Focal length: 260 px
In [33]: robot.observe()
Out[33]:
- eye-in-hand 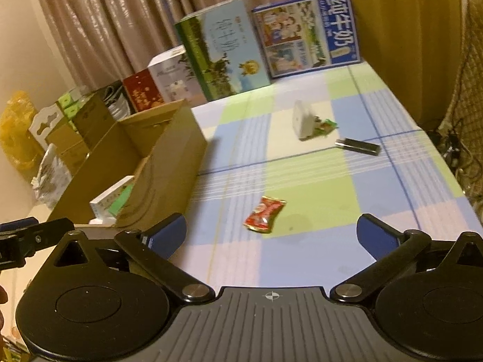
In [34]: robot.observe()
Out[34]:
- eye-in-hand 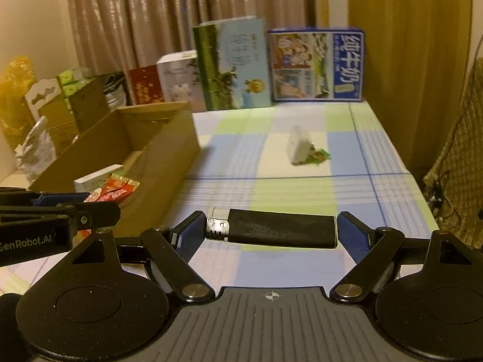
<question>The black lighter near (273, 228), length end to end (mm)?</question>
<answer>approx. 71 mm</answer>
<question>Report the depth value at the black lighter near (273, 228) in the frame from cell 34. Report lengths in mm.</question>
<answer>approx. 136 mm</answer>
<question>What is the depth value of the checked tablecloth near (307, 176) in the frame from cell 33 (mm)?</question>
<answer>approx. 452 mm</answer>
